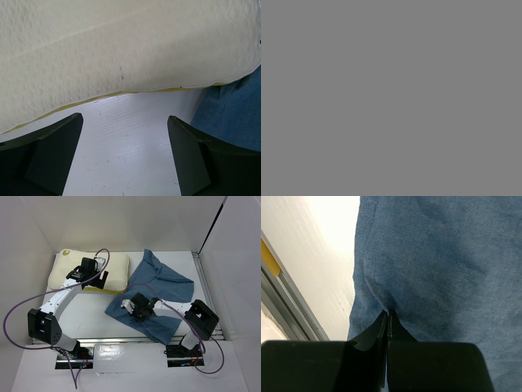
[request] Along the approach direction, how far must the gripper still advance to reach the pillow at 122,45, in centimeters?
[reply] 10.4
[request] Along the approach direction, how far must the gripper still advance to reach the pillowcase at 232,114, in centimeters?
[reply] 5.8
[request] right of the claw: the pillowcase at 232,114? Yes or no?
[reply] Yes
